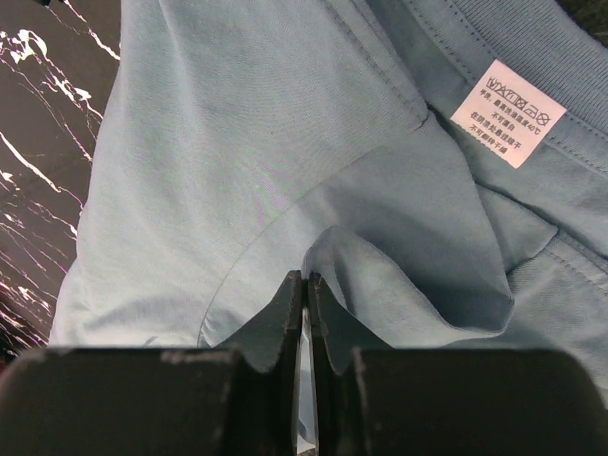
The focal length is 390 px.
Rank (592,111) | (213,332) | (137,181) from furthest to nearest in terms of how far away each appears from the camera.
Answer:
(213,332) → (137,181) → (592,111)

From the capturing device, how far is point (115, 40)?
0.171 m

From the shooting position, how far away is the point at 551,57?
0.108 m

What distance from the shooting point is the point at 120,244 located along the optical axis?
0.775 feet

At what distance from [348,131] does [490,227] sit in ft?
0.203

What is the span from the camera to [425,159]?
0.133m

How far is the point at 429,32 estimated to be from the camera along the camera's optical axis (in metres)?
0.115

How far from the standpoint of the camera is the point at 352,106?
130mm

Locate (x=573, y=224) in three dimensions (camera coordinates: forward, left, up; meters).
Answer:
(0.130, -0.091, 0.001)

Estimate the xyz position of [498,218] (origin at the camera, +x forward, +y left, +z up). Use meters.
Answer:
(0.141, -0.071, 0.003)

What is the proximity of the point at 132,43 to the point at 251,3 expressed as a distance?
5.0cm

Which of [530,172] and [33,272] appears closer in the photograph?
[530,172]

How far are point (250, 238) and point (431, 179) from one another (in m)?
0.095

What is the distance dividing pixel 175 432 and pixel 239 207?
15.8 cm

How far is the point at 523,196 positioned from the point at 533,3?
0.059m

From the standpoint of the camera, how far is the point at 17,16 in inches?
7.35

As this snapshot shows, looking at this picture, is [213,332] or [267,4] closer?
[267,4]

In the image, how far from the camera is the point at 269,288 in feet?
0.715

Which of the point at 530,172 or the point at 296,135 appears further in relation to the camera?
the point at 296,135

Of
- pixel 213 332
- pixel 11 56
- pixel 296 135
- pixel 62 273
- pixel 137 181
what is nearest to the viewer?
pixel 296 135

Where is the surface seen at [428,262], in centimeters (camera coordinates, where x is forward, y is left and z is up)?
(16.2, -5.2, -1.4)

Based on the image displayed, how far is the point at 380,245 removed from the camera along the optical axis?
0.168 metres
